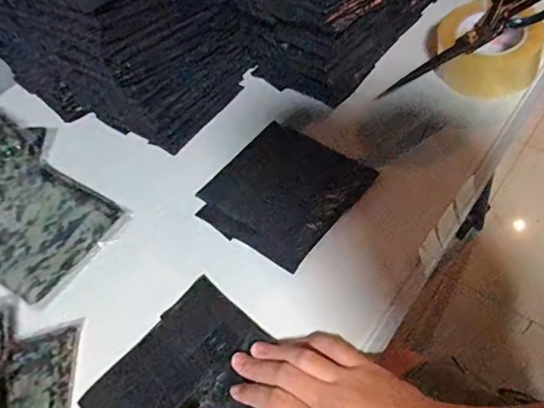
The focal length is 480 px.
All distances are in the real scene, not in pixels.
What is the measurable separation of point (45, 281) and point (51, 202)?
9.3 cm

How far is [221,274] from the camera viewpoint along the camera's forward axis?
1.604 ft

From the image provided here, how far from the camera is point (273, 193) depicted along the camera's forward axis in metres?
0.497

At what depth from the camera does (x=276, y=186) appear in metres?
0.499

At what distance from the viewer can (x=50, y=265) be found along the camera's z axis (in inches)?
21.15

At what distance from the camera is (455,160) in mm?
514

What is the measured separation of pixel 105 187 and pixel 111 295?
0.144 metres

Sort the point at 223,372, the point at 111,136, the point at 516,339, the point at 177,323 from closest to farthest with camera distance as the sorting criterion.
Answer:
the point at 223,372, the point at 177,323, the point at 111,136, the point at 516,339

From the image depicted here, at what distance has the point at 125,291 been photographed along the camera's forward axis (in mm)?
494

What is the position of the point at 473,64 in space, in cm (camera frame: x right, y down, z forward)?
(22.6, -15.8, 50.2)

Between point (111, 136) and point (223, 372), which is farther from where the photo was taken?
point (111, 136)

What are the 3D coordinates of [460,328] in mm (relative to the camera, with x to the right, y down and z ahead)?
(465, 311, 1113)

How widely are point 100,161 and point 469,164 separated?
0.432 m

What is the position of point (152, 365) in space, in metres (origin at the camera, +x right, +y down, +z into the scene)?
(-0.098, 0.140, 0.442)

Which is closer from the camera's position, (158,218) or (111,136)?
(158,218)

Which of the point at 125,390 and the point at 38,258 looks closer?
the point at 125,390

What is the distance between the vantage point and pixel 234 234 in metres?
0.497

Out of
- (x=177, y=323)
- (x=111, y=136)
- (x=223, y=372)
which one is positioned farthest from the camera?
(x=111, y=136)

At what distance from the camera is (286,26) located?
1.740 feet

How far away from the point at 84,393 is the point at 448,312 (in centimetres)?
90.6

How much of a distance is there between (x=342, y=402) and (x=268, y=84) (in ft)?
1.341

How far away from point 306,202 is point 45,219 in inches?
11.24

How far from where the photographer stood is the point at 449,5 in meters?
0.807
